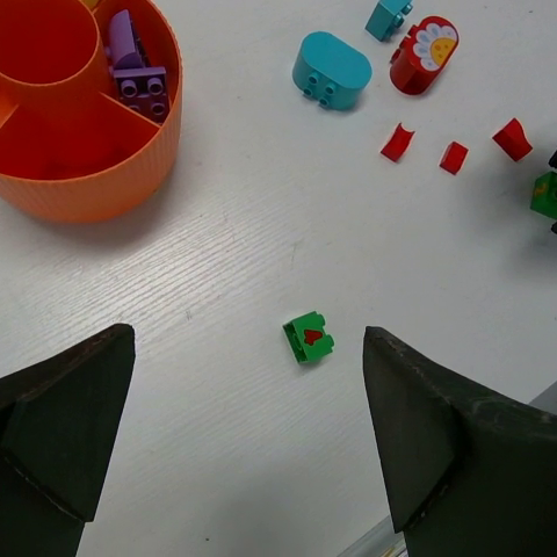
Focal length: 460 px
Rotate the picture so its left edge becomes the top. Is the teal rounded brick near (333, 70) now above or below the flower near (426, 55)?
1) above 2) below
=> 1) above
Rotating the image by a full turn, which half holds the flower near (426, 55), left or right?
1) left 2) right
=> 2) right
